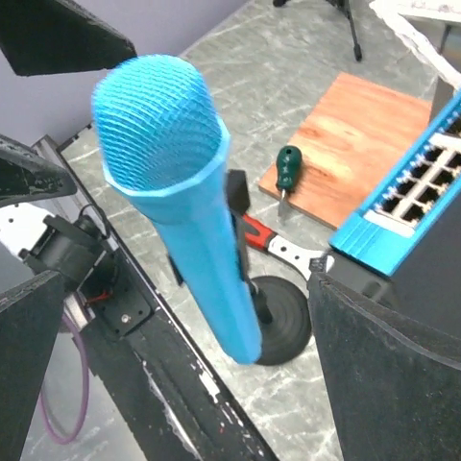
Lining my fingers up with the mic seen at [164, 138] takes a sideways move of 0.6 centimeters to the left.
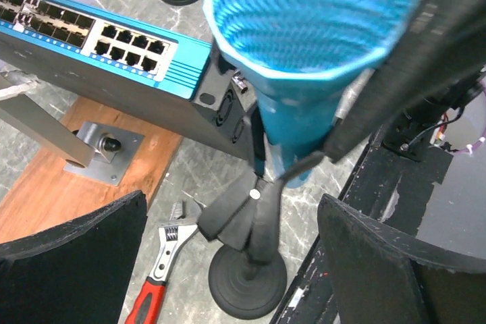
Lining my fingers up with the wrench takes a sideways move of 8.9 centimeters to the left.
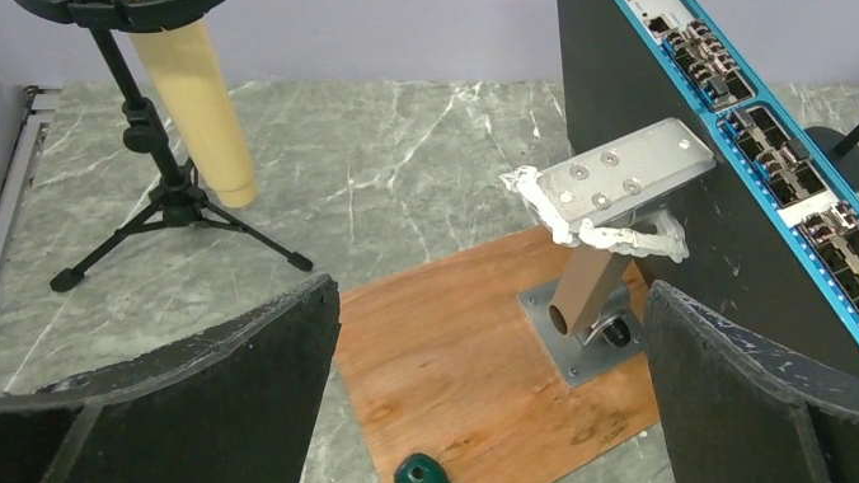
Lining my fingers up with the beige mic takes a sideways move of 16.0 centimeters to the left.
